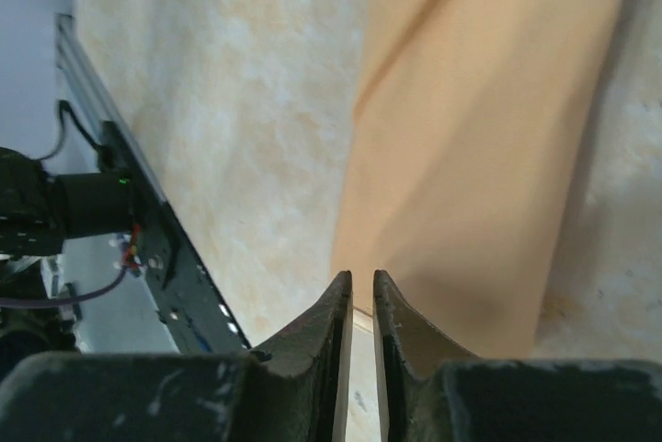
Q: tcp to the cloth at (483, 68) along the approach axis, how far
Measure in millimetres. Answer in a sentence.
A: To be level with the cloth at (483, 68), the gripper must still advance 50 millimeters.
Q: Where's the cloth at (483, 68) relative to the claw, left or right? Answer in a sentence.
A: Horizontally, the cloth at (483, 68) is offset from the gripper to the right.
